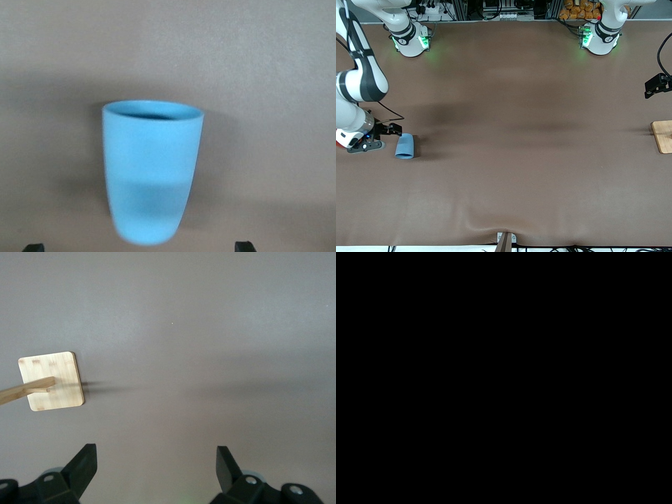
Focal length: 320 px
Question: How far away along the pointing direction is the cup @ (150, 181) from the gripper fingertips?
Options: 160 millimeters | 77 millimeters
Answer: 77 millimeters

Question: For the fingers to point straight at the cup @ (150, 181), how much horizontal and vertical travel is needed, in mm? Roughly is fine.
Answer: right: 3 millimeters, up: 15 millimeters

